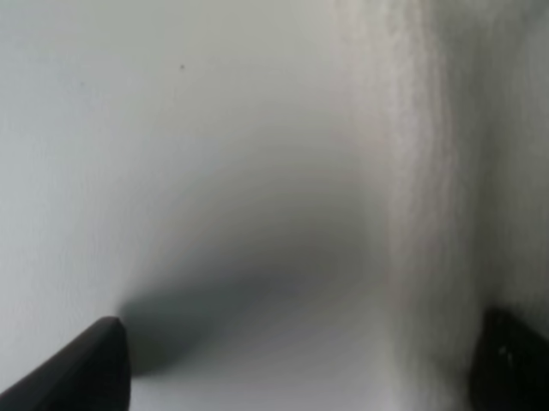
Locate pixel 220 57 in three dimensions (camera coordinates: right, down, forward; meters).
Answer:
(-0.011, -0.029, 0.105)

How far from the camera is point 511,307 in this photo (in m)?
0.11

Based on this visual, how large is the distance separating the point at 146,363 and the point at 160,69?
0.07 m

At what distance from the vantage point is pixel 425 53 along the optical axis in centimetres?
9.8

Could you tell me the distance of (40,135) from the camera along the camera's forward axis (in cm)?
11.1

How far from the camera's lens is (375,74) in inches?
3.99

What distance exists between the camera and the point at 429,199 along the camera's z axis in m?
0.10

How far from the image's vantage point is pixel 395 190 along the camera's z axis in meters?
0.10

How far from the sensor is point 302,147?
10.8cm

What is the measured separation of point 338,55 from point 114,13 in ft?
0.15

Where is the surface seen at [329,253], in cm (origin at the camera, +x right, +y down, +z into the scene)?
(1.2, 1.1, 11.3)

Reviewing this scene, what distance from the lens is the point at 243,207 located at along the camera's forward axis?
0.365 feet

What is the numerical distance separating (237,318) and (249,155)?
0.122ft

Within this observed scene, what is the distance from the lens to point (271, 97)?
10.6 cm

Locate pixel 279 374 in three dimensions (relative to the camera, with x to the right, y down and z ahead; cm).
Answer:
(0.1, 3.9, 12.0)

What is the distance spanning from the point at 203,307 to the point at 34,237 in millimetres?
40
